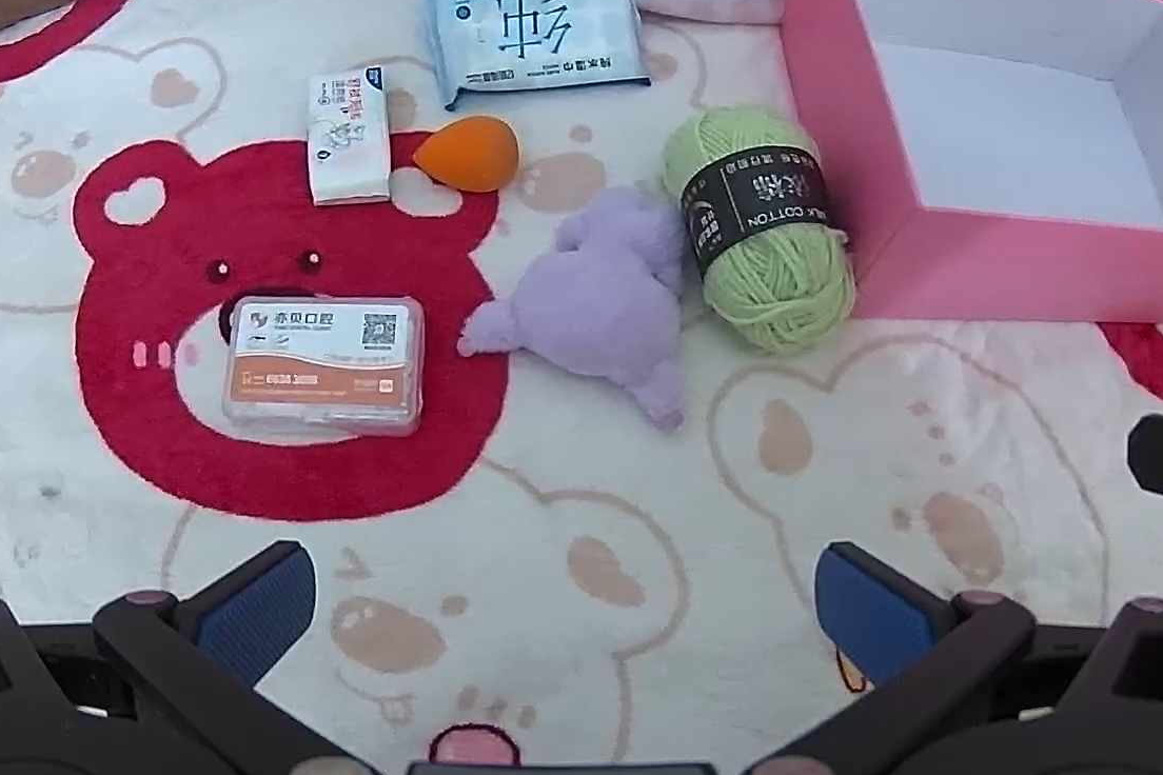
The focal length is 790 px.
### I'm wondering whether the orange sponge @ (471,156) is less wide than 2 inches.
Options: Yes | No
Yes

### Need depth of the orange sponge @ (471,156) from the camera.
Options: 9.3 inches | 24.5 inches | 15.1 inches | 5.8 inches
15.1 inches

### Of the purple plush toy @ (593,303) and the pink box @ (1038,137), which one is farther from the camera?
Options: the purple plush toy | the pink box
the pink box

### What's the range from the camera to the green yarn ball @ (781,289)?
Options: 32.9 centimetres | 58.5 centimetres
32.9 centimetres

